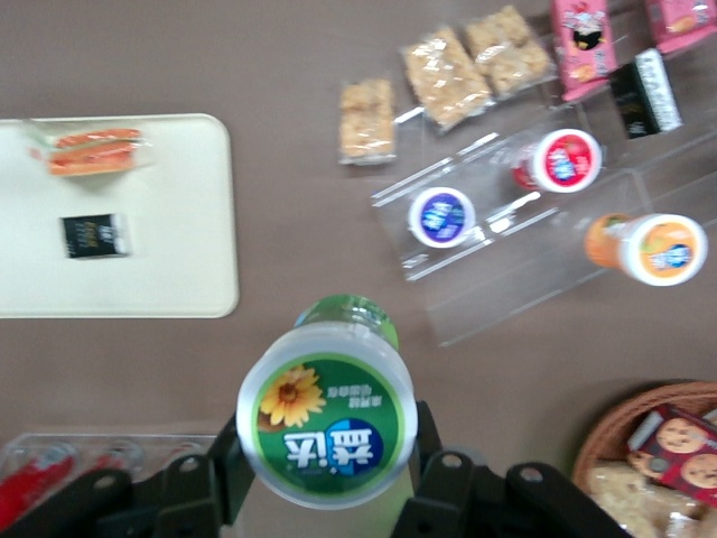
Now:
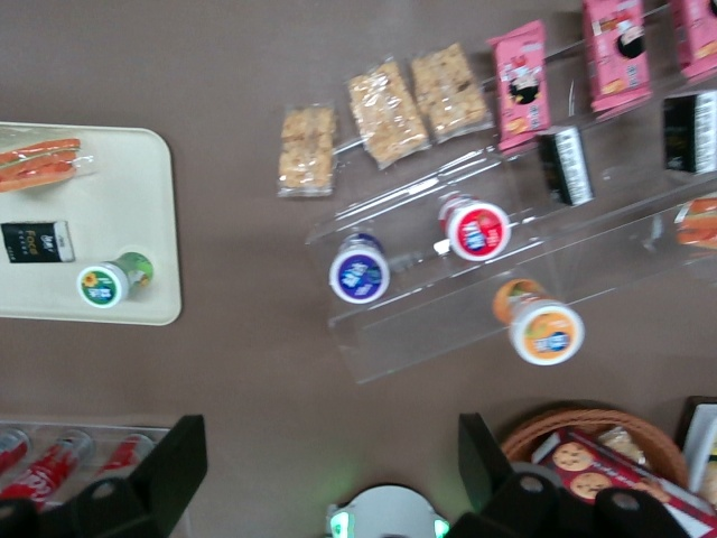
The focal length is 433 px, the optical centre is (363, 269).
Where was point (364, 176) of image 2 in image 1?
[426, 144]
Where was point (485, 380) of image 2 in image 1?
[564, 361]
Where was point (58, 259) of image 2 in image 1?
[115, 252]
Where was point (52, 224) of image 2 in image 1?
[109, 216]
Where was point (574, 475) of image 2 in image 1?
[684, 459]
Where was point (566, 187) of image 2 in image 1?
[651, 113]
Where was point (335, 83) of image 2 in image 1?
[390, 56]
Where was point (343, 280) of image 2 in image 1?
[424, 222]
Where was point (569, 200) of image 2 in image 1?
[656, 126]
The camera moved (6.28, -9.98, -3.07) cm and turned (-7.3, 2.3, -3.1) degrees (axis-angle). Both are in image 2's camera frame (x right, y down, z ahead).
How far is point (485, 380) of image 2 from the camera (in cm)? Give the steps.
Same point in image 1: (564, 361)
Lens distortion: small
Without the rotation = (564, 361) rotated by (7.3, -2.3, 3.1) degrees = (536, 313)
Shift in y = 313 - 380 = -67 px
Pixels from centre = 313 - 269 = 44 px
Depth = (focal length × move down - pixels from centre × move ahead) / shift = (433 × (-9.98) - 44 × (-3.07)) / (-67) = (-4321.34 - (-135.08)) / (-67) = -4186.26 / (-67) = 62.5 cm
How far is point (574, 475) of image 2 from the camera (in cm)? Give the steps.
Same point in image 1: (684, 459)
Lens distortion: small
Without the rotation = (684, 459) rotated by (7.3, -2.3, 3.1) degrees = (635, 407)
Shift in y = 407 - 475 = -68 px
Pixels from centre = 407 - 269 = 138 px
Depth = (focal length × move down - pixels from centre × move ahead) / shift = (433 × (-9.98) - 138 × (-3.07)) / (-68) = (-4321.34 - (-423.66)) / (-68) = -3897.68 / (-68) = 57.3 cm
